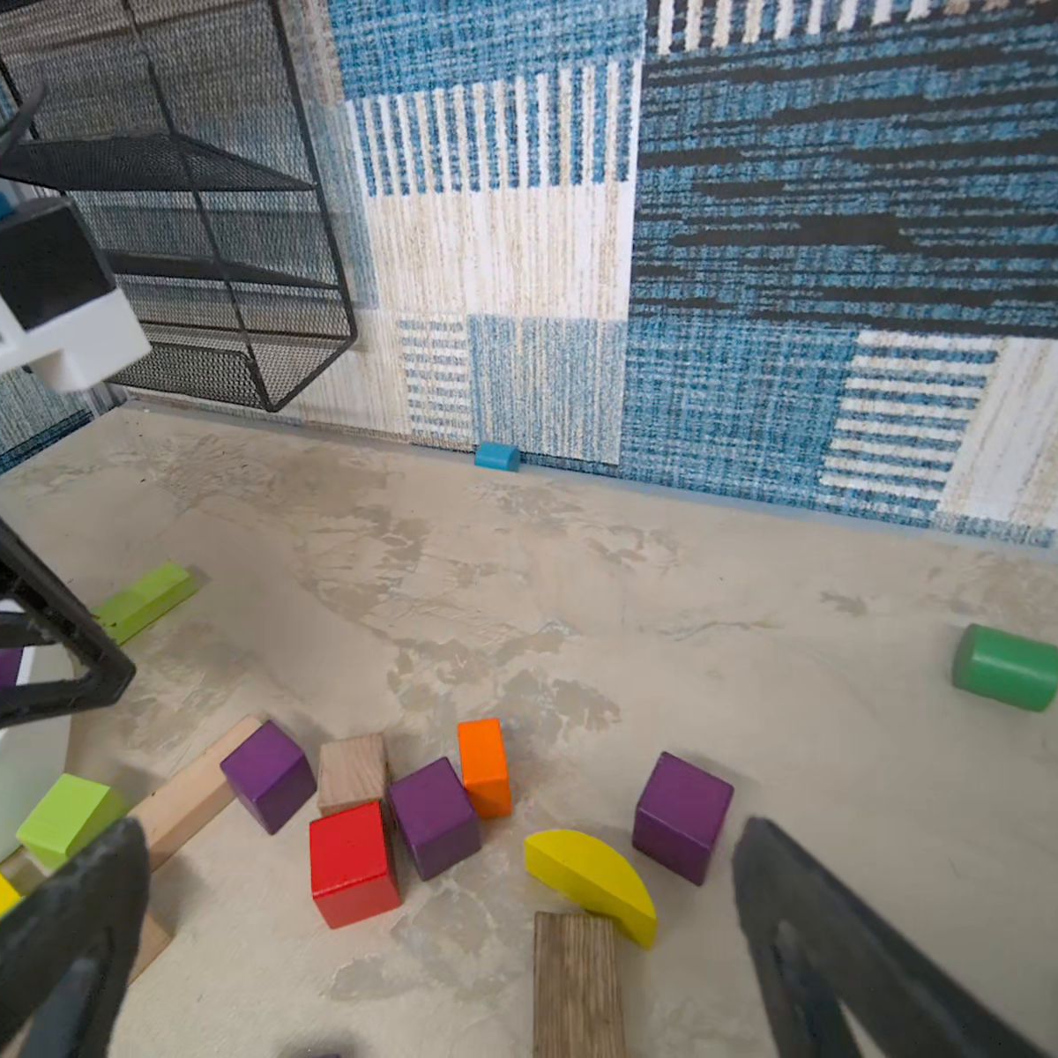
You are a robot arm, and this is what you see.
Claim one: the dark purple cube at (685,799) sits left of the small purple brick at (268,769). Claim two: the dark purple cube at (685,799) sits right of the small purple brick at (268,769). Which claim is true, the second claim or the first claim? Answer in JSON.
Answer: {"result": "the second claim"}
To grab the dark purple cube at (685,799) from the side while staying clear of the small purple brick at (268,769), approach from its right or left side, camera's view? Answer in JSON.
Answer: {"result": "right"}
